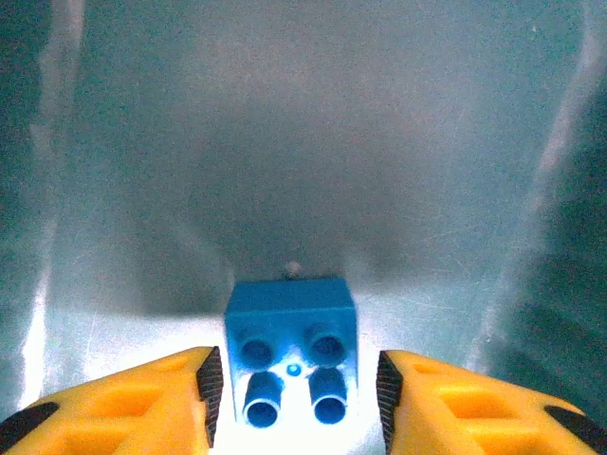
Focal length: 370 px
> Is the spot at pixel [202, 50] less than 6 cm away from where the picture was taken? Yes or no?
no
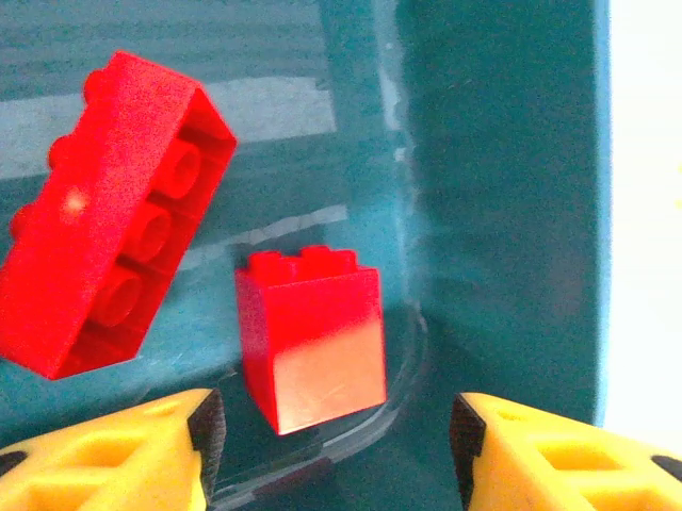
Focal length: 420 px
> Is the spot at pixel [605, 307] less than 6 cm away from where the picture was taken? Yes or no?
no
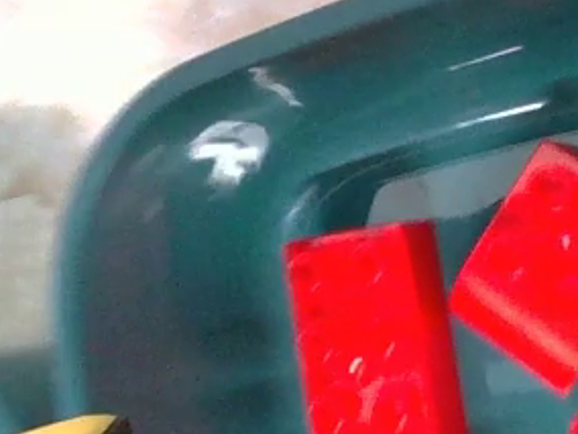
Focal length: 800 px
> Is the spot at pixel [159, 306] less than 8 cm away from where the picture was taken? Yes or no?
no
